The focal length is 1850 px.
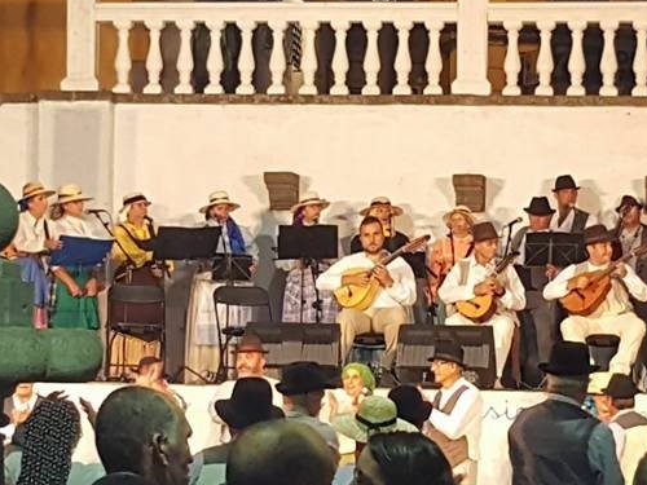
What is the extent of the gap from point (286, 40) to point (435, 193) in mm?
2498

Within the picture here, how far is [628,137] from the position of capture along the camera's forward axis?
16.9m

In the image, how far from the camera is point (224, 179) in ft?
56.7

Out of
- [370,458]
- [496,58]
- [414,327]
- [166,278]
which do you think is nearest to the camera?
[370,458]

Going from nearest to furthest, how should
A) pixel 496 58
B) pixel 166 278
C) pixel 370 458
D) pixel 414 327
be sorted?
1. pixel 370 458
2. pixel 414 327
3. pixel 166 278
4. pixel 496 58

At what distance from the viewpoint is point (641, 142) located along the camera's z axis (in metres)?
16.8

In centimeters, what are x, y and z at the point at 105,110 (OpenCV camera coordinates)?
(-204, -123, 1743)

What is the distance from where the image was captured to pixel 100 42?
19.1 metres

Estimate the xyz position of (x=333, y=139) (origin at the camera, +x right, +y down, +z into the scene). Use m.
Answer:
(0.09, -0.96, 17.26)

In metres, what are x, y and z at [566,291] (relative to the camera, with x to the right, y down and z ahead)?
(1.85, 0.37, 14.02)

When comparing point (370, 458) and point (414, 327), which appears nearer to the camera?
point (370, 458)

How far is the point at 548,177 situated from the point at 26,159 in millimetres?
4926

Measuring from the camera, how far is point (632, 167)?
1682 cm

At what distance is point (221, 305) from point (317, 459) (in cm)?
1175

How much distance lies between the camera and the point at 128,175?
17473 millimetres

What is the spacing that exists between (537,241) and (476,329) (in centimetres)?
114

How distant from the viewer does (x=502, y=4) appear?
1729 cm

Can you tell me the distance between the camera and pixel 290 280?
15.6 metres

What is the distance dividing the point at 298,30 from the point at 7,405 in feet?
34.1

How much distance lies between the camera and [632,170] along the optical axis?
16.8 m

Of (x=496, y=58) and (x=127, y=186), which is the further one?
(x=496, y=58)

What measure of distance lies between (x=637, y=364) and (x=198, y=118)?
5354 mm

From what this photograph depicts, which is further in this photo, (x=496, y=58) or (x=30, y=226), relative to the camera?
(x=496, y=58)
